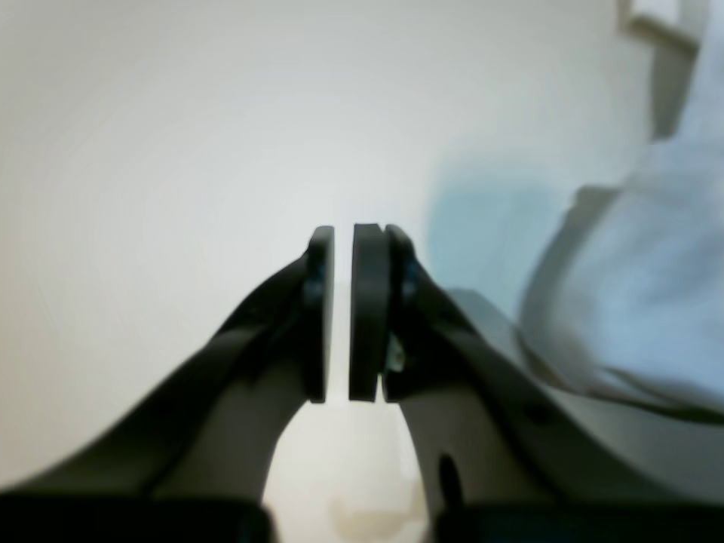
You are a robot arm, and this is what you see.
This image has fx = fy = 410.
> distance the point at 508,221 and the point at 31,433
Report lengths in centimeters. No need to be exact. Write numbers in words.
twenty-five centimetres
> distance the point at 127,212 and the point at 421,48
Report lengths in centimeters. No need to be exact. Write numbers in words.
sixteen centimetres
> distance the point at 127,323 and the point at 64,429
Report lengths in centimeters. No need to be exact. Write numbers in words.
six centimetres
